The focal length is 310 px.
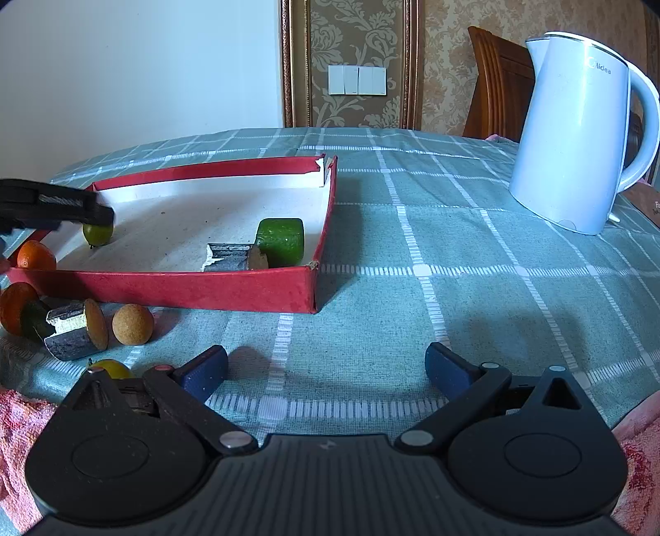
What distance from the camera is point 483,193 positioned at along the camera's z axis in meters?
0.335

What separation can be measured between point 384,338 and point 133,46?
1015 millimetres

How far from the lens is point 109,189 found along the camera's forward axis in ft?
1.043

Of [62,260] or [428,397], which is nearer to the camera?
[428,397]

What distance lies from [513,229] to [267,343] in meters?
0.253

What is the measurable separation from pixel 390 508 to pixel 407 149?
0.505 meters

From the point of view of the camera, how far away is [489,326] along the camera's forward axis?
0.171 metres

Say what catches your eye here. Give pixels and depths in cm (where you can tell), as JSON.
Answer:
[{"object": "cork ball", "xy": [133, 324], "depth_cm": 15.0}, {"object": "yellow fruit", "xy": [110, 368]}, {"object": "checked cloth", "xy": [454, 256], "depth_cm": 22.8}]

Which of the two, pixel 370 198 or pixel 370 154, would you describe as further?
pixel 370 154

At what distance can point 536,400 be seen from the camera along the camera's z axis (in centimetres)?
6.2

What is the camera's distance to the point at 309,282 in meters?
0.165

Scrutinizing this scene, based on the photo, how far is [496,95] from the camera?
2.550 feet

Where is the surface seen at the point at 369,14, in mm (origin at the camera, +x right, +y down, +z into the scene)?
(118, -735, 633)

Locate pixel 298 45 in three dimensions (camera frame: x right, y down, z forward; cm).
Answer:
(-7.8, -60.8, 65.3)

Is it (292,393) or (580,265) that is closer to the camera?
(292,393)

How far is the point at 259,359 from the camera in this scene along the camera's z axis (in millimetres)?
157

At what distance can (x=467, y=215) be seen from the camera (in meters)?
0.283

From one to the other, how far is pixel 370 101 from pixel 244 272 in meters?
0.836
